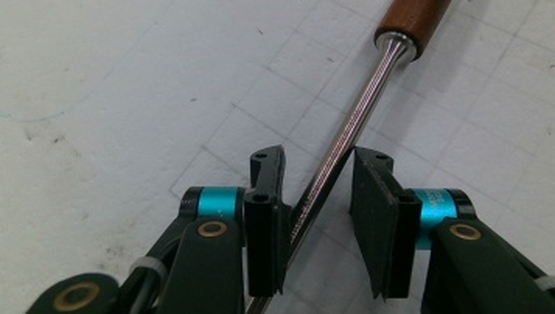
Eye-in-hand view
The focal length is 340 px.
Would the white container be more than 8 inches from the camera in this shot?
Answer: Not in the image
